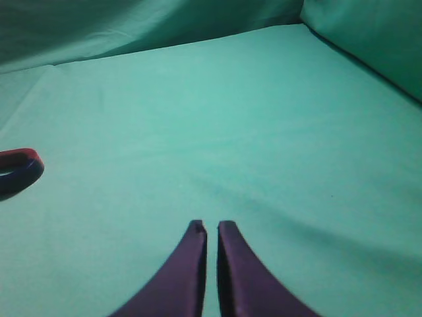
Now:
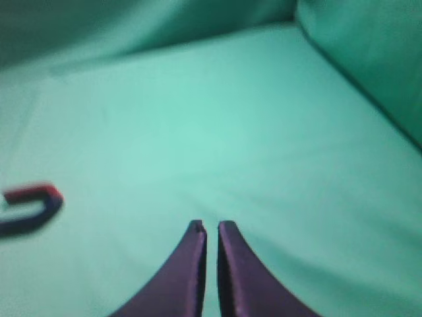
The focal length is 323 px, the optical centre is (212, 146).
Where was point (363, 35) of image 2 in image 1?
[370, 9]
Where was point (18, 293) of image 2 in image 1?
out of view
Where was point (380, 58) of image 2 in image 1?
[389, 27]
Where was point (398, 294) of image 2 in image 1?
[419, 252]
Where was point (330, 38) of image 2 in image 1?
[335, 25]
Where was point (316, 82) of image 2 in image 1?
[321, 64]
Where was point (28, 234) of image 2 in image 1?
out of view
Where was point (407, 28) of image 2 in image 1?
out of view
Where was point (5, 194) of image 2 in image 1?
out of view
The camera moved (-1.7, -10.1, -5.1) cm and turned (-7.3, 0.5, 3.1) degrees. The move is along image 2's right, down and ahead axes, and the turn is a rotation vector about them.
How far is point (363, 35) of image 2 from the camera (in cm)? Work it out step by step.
Same point in image 1: (370, 9)
Lens distortion: small
With the camera's turn undone = (370, 9) rotated by (7.3, -0.5, -3.1) degrees = (368, -51)
Parallax in y = -51 - 35 = -86 px
Pixels from centre = -51 - 146 = -197 px
Depth = (focal length * move down - pixels from centre * move ahead) / parallax = (323 * (-10.1) - (-197) * (-5.1)) / (-86) = (-3262.3 - 1004.7) / (-86) = -4267 / (-86) = 49.6 cm
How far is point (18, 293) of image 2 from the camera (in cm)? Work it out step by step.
Same point in image 1: out of view, so can't triangulate
Estimated depth ~ 36.3 cm
